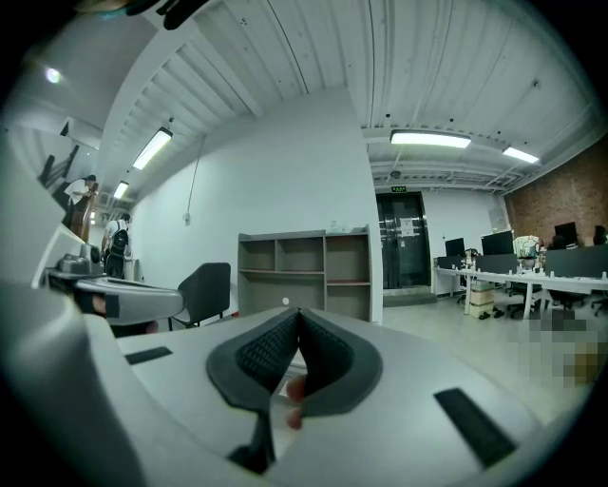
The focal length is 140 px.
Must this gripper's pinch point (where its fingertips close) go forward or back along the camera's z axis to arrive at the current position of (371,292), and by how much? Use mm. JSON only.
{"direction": "forward", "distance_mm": 603}

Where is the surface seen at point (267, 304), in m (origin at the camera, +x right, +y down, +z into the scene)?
(-0.269, 0.492, 1.013)

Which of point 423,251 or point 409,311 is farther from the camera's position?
point 423,251

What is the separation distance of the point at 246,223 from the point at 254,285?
1.685 feet

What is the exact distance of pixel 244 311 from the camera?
3.161 ft

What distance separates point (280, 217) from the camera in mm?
1056

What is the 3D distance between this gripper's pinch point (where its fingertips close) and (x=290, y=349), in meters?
0.03

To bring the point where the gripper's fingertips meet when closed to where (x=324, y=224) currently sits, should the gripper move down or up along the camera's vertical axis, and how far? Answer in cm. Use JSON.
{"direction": "up", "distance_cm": 15.8}

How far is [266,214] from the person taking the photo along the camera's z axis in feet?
3.60

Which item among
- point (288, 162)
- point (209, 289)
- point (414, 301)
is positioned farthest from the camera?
point (414, 301)

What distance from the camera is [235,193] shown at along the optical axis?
1.23 metres

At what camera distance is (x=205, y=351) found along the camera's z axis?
45mm

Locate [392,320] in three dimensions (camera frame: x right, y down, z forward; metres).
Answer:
(1.582, 1.417, 2.096)

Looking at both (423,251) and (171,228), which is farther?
(423,251)

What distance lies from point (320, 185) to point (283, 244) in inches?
19.96

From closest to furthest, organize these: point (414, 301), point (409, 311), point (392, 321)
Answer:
1. point (392, 321)
2. point (409, 311)
3. point (414, 301)

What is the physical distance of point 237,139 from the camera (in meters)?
1.35

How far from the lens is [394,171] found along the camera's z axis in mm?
2178

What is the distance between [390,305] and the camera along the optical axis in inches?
108.04

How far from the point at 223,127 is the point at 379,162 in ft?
8.42

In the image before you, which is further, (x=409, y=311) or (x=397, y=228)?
(x=397, y=228)

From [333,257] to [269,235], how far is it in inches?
18.51

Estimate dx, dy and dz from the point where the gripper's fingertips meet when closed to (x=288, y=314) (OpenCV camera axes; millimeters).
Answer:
(-4, 1, -9)

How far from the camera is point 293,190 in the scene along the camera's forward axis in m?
1.05

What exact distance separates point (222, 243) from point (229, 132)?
4.576 ft

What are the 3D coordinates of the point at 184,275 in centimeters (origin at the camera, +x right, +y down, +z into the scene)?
(-135.2, 40.9, 134.6)

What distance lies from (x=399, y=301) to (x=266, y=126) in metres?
3.94
